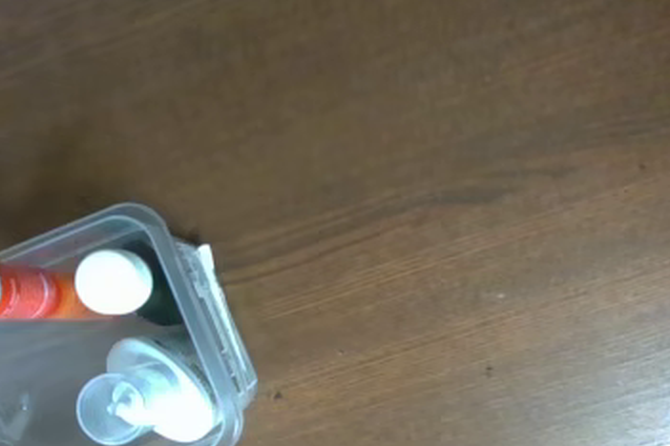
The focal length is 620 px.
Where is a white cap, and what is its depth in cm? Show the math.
Pixel: (115, 279)
Edge pixels: (75, 283), (153, 283)
Span in the image = 153 − 75 = 78 px
Real span ≈ 3.4 cm
Depth = focal length × real span / span in the image = 620 × 3.4 / 78 = 27.0 cm
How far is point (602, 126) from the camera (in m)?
0.387
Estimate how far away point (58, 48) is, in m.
0.399
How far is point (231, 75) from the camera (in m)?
0.395
